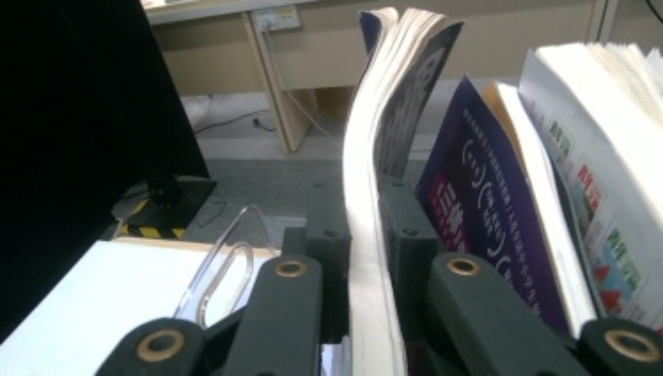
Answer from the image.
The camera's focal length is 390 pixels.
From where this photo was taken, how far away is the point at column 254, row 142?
200.5 centimetres.
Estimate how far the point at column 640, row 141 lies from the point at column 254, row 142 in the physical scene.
195.9 centimetres.
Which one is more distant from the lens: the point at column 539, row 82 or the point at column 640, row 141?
The point at column 539, row 82.
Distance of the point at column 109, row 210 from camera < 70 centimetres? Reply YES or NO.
NO.
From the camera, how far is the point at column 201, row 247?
52.3 centimetres.
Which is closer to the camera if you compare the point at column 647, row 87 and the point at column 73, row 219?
The point at column 647, row 87.
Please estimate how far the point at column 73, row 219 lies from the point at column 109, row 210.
16.5 centimetres.
